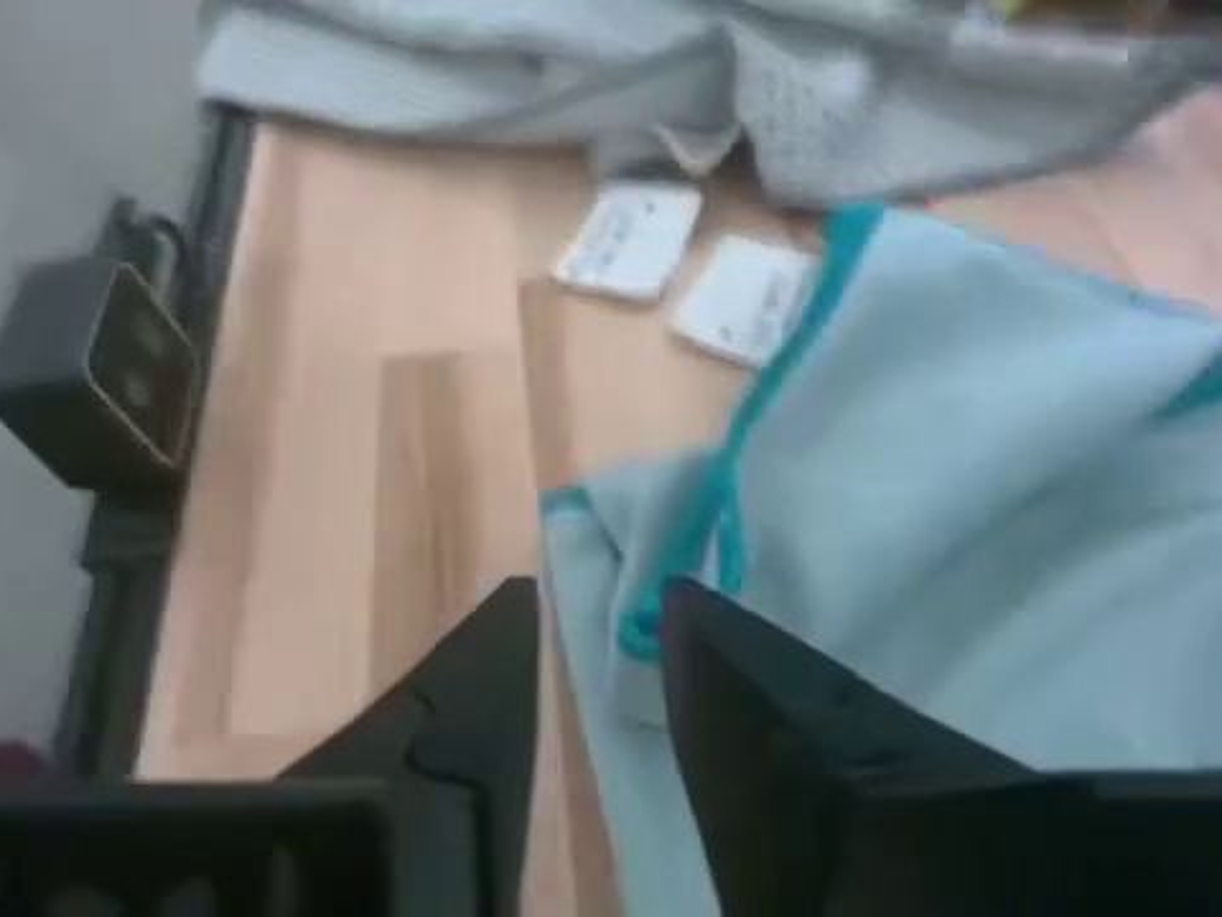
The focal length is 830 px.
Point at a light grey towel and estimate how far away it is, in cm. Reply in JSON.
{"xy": [892, 98], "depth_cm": 27.8}
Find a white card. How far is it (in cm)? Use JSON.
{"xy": [627, 250], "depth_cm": 26.5}
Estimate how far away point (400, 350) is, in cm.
25.1
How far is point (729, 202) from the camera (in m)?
0.277
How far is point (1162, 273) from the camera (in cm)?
24.2
